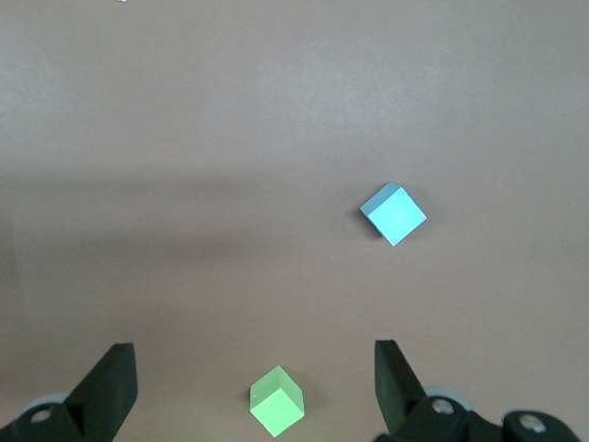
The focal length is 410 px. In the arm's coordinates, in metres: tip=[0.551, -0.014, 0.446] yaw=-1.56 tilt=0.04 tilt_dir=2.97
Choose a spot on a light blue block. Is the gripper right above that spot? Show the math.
Light blue block: at (391, 209)
Going straight down, the gripper lands at: (275, 191)
Error right in the image ≈ 0.160 m
Error up in the image ≈ -0.019 m
Image right, in the arm's axes = (cos(yaw), sin(yaw)) = (cos(-1.56), sin(-1.56)) = (0.011, -1.000)
Image up, in the arm's axes = (-sin(yaw), cos(yaw)) = (1.000, 0.011)
Move = error right * image right + error up * image up = 0.160 * (0.011, -1.000) + (-0.019) * (1.000, 0.011) = (-0.017, -0.160) m
Target = tip + move = (0.551, -0.014) + (-0.017, -0.160) = (0.534, -0.174) m
Length of the move = sqrt((-0.017)^2 + (-0.160)^2) = 0.161 m
Lined up (within 0.02 m)? 0.161 >= 0.02, so no
